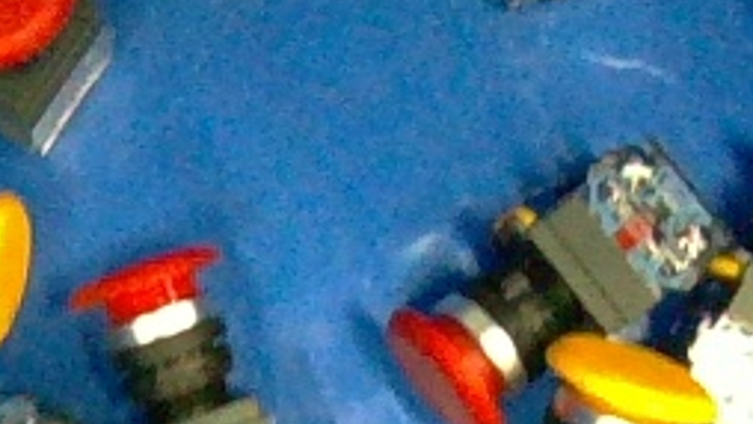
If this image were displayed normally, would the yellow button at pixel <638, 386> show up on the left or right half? right
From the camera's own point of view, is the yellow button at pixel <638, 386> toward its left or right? right
